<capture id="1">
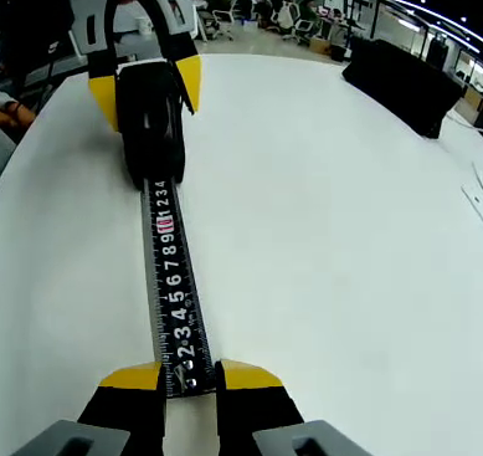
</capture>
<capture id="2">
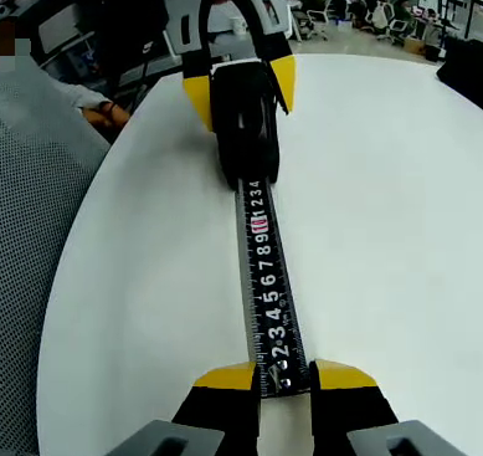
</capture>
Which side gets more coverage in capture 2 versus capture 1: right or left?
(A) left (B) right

A

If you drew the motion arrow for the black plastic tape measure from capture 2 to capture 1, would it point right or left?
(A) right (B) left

B

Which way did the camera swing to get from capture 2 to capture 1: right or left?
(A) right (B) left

A

